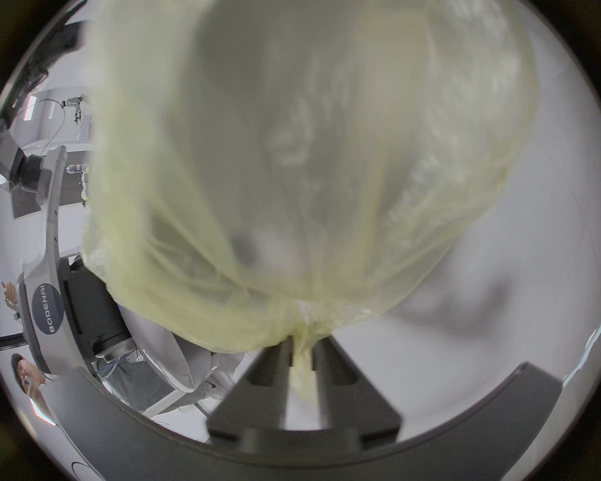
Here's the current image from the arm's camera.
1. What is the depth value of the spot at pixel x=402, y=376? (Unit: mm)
approx. 187mm
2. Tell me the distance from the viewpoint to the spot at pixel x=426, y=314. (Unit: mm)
approx. 154mm
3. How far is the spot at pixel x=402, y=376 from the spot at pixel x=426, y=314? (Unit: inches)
approx. 5.4in
